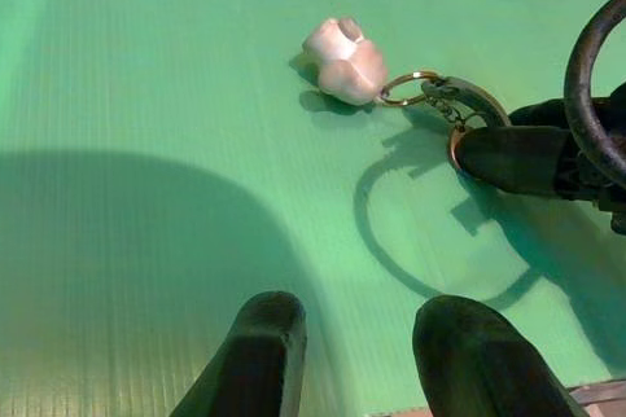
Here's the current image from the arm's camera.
**Ignore everything else; how wide is the hook?
(A) 4.9 in
(B) 2.6 in
(C) 1.4 in**
(C) 1.4 in

**Compute the depth of the hook in camera coordinates.
(A) 32.7 in
(B) 7.9 in
(C) 16.1 in
(D) 3.9 in**
(B) 7.9 in

